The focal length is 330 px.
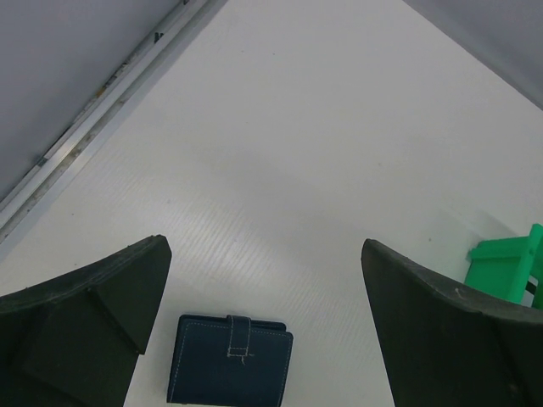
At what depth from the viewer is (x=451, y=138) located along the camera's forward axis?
45.1 centimetres

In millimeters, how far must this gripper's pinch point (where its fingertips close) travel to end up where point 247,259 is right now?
208

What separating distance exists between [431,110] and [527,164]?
167mm

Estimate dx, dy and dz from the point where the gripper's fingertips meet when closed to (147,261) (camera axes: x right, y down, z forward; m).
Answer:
(-0.042, 0.005, -0.022)

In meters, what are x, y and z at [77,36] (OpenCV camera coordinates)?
(-0.177, -0.155, 0.307)

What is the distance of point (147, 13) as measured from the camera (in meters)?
0.384

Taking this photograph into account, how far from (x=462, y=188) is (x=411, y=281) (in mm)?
404

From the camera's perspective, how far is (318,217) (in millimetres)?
380

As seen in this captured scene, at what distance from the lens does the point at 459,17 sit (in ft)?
1.617

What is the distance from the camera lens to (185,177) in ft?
1.164

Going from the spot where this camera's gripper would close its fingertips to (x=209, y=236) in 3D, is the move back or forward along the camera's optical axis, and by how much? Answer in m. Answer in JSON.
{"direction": "forward", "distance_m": 0.199}

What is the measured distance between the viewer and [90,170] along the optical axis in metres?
0.335

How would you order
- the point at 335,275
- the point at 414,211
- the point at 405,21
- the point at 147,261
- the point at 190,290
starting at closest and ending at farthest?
the point at 147,261
the point at 190,290
the point at 335,275
the point at 414,211
the point at 405,21

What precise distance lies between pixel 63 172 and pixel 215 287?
0.628 ft

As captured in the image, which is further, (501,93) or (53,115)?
(501,93)

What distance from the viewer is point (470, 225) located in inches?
16.89

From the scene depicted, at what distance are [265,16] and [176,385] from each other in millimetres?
423

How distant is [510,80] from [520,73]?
1.7cm

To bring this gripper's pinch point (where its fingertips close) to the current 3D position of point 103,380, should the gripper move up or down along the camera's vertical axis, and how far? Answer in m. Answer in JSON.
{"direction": "down", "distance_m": 0.034}

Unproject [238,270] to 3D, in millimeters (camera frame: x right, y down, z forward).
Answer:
(-33, 66, 348)

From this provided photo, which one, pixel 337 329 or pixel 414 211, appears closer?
pixel 337 329

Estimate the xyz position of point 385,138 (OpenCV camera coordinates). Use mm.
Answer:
(145, -85, 424)

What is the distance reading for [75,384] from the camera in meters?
0.084

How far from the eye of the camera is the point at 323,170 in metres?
0.394

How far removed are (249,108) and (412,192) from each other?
0.225 metres

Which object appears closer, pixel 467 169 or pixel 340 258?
pixel 340 258

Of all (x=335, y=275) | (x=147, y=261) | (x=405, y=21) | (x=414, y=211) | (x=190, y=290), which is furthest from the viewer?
(x=405, y=21)
